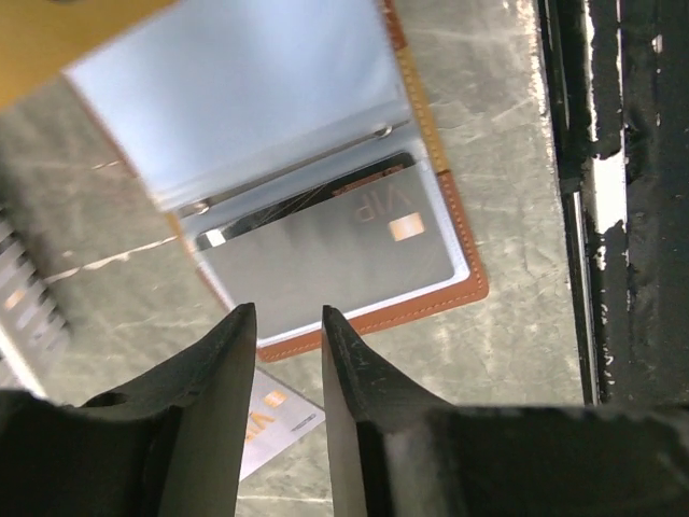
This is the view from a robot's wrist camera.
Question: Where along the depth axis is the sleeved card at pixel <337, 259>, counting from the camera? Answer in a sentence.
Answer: It's about 7.4 inches away.

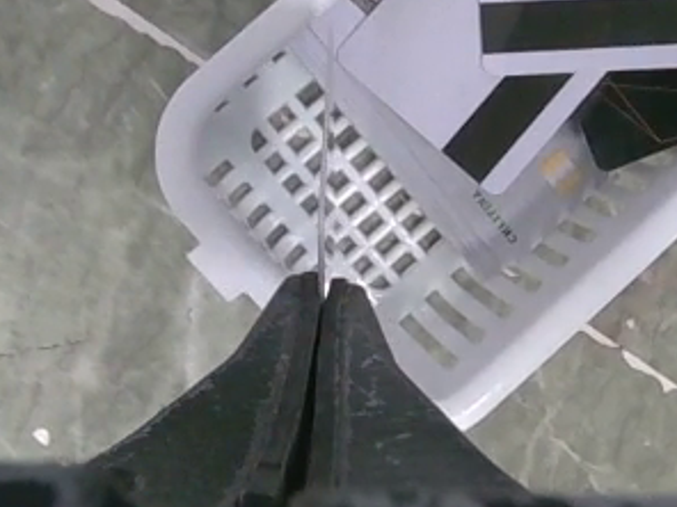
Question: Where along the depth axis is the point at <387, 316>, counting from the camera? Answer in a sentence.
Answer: It's about 10.5 inches away.

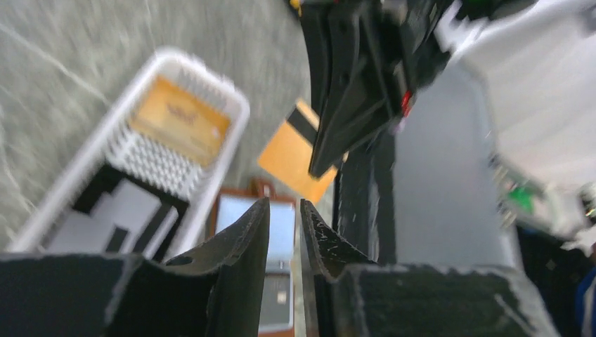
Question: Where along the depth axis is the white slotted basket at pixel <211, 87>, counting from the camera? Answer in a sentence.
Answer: It's about 12.6 inches away.

